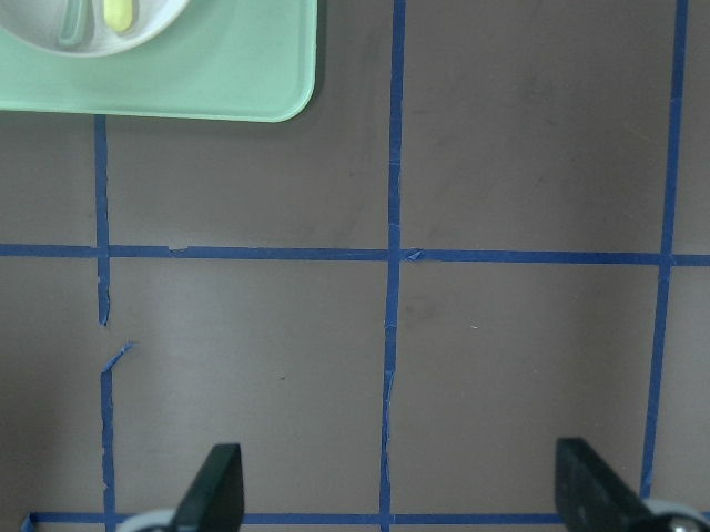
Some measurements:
Alignment to the round white plate near (33, 21), two components please: lateral and vertical. Answer: left by 0.272 m, up by 0.227 m
would 0.4 m of forward travel leave the gripper short of the round white plate near (33, 21) Answer: no
